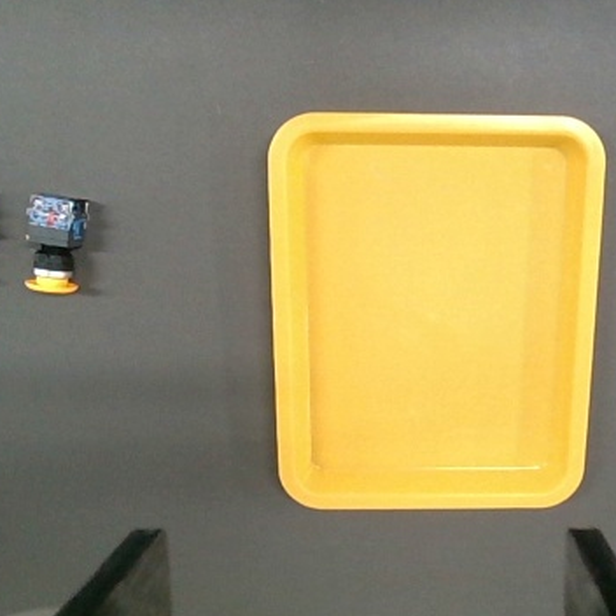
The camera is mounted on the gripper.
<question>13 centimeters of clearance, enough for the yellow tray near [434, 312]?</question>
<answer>nope</answer>
